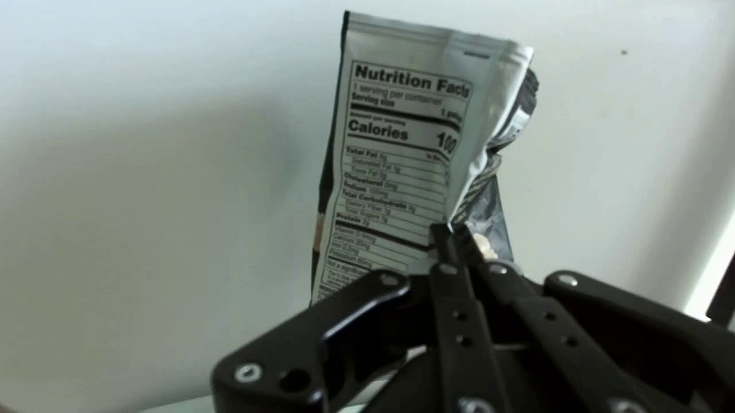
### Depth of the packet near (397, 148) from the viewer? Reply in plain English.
The depth of the packet near (397, 148) is 0.16 meters.

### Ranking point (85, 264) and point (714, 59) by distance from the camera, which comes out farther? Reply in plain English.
Of point (85, 264) and point (714, 59), the more distant from the viewpoint is point (714, 59).

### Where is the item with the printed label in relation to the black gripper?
At the gripper's tips

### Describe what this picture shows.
A black mechanical gripper is at the lower edge of a crinkled silver-white packet with a Nutrition Facts label, against a plain pale background.

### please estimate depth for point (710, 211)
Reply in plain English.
From the viewpoint of this photo, point (710, 211) is 0.40 meters away.

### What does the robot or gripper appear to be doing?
It seems to be gripping and holding up a snack packet.

